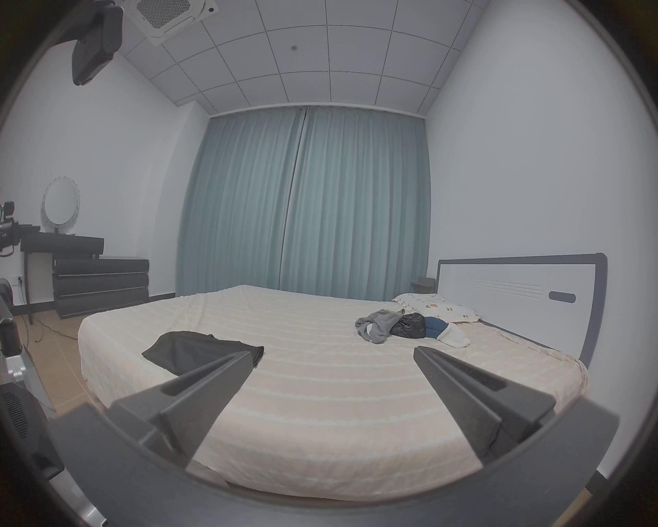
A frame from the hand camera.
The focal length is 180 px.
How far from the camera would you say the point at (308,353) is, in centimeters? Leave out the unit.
57.5

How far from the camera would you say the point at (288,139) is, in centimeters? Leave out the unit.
199.5

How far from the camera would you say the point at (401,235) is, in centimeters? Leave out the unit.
193.5

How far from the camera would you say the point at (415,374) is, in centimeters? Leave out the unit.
46.1

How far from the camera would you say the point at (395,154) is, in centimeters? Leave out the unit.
193.4

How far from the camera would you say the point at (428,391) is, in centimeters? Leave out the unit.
37.3

